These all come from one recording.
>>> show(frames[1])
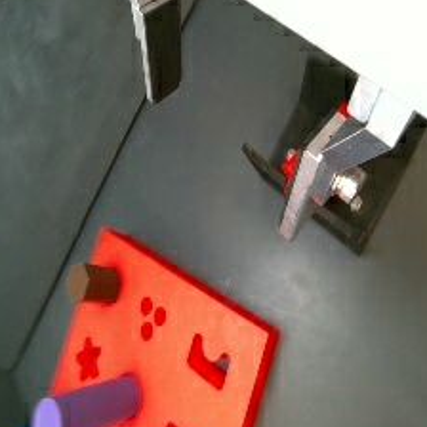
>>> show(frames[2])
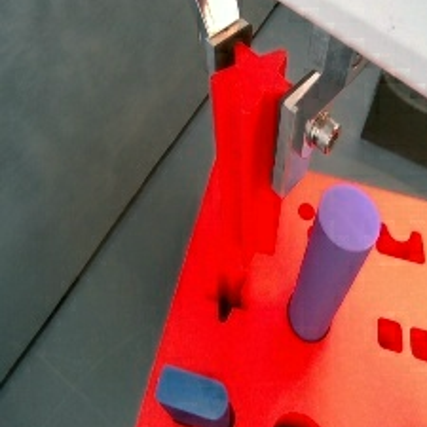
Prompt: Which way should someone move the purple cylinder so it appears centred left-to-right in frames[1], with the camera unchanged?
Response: right

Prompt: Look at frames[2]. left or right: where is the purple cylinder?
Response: right

